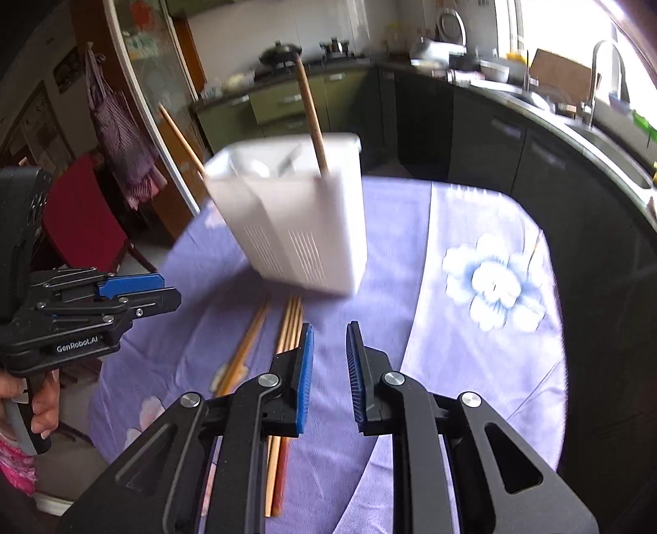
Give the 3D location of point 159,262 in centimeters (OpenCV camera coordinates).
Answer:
(-120.9, -6.5, 154.3)

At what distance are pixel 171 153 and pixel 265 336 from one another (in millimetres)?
1303

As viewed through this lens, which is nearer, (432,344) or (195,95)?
(432,344)

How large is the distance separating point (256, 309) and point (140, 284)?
14.7cm

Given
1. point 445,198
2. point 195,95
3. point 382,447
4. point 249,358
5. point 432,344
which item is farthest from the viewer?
point 195,95

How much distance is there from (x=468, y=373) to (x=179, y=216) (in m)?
1.58

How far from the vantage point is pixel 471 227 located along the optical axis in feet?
1.02

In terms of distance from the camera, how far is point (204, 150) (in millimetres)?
1493

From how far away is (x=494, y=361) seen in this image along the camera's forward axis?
0.20m

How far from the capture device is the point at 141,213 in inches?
70.45

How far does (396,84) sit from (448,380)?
154.1 centimetres

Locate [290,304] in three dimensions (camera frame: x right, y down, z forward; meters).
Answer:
(-0.041, 0.039, 0.288)

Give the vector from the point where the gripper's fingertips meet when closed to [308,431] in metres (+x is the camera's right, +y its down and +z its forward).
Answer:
(-0.017, 0.109, 0.068)

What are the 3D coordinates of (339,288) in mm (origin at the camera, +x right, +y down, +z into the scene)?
(14, 19, 272)

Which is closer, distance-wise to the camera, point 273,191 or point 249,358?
point 273,191

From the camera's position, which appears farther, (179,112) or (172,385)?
(179,112)

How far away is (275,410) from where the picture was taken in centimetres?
7.2

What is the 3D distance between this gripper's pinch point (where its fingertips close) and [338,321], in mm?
136

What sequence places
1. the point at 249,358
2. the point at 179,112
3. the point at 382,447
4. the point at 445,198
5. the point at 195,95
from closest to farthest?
1. the point at 382,447
2. the point at 249,358
3. the point at 445,198
4. the point at 179,112
5. the point at 195,95

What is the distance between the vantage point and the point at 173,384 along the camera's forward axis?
24.3cm

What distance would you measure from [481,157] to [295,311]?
889mm

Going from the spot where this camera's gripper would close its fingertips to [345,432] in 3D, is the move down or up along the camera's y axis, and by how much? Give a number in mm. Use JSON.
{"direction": "down", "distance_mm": 107}

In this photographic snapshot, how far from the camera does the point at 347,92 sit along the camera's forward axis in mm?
1398

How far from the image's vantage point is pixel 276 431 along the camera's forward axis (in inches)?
2.66

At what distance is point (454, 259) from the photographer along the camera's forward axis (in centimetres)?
28.5

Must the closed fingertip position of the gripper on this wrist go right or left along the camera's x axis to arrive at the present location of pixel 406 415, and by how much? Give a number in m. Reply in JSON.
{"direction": "right", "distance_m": 0.021}

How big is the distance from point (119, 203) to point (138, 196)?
98.9 cm
